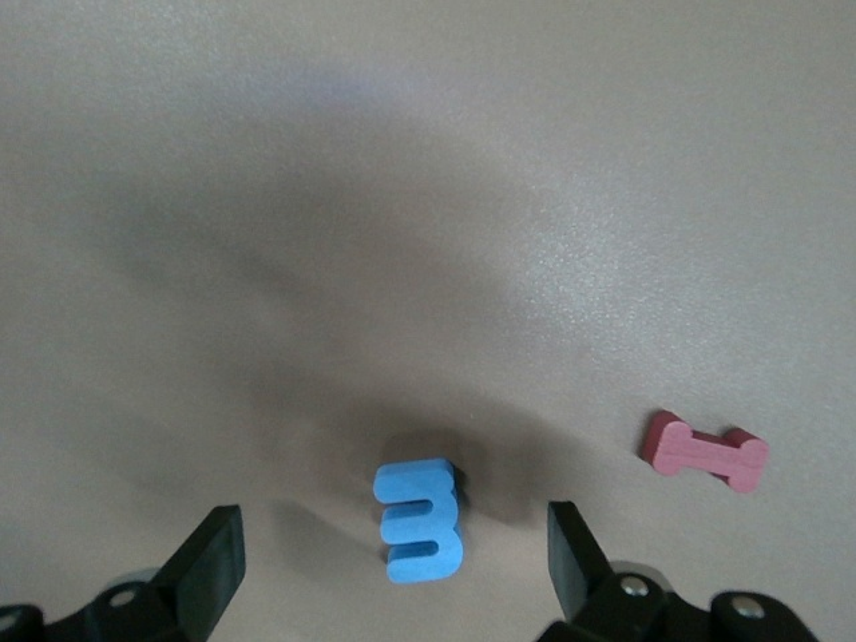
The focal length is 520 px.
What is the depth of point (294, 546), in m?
0.161
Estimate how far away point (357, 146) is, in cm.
13.9
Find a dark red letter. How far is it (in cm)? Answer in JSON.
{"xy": [704, 451], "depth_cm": 14.7}
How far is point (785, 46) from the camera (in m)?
0.133
